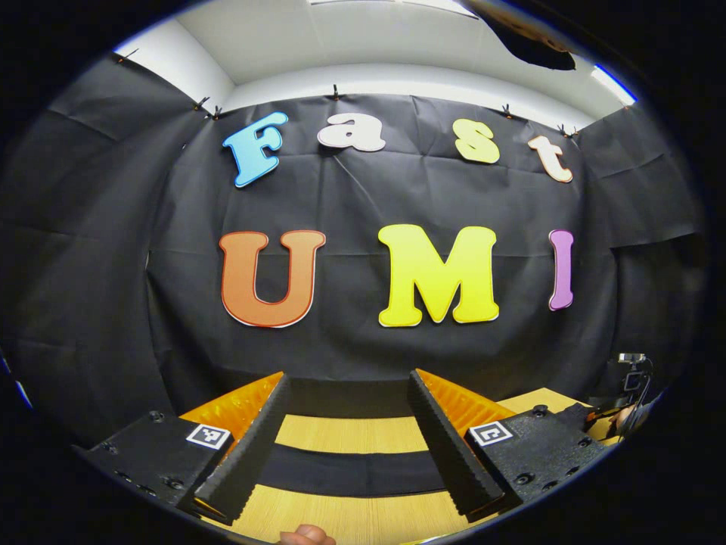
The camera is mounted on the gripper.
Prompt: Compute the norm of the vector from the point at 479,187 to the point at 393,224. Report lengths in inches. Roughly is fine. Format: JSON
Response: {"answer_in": 13}

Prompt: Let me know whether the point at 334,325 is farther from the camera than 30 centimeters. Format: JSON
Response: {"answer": true}

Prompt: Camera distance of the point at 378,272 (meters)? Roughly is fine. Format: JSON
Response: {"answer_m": 0.63}

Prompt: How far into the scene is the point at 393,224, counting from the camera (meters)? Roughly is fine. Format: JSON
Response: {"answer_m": 0.65}

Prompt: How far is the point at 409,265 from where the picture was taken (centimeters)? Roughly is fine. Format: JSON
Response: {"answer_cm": 63}

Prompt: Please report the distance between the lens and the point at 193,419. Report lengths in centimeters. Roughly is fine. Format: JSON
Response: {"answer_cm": 7}

